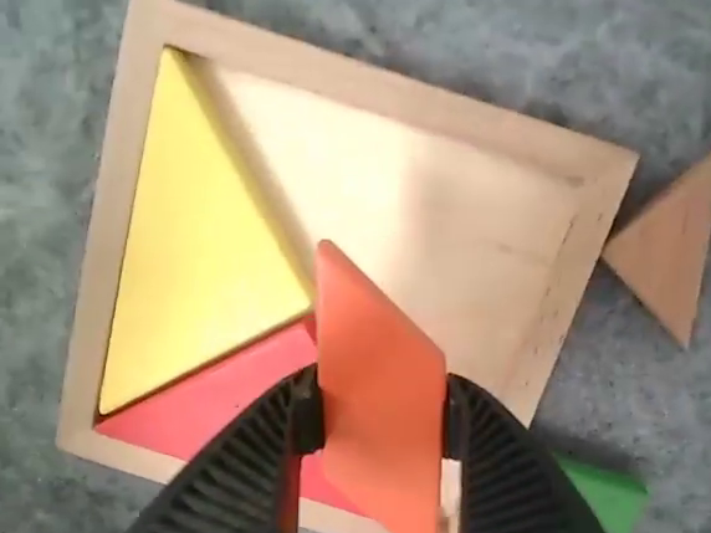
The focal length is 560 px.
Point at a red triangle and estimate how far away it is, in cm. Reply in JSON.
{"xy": [204, 410], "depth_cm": 15.6}
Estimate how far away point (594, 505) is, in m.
0.15
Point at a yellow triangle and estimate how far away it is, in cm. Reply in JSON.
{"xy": [188, 249], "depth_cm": 14.7}
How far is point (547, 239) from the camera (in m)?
0.14
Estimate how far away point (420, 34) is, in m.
0.14
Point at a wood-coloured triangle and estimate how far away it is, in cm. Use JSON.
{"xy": [666, 242], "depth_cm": 13.2}
